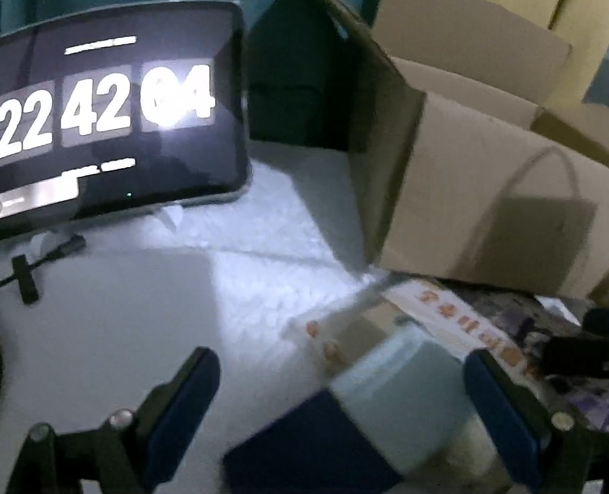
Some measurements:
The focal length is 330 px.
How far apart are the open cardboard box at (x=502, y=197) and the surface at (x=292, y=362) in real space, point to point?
About 15.6 cm, straight-line.
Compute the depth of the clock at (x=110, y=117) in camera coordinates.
It's roughly 20.7 cm from the lens.
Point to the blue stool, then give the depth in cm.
I can't tell, because I don't see any blue stool.
